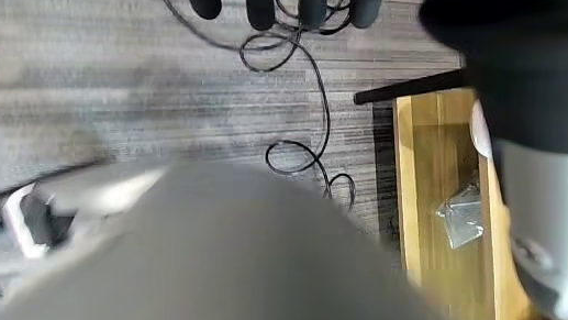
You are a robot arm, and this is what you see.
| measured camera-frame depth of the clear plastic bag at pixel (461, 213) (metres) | 0.658 |
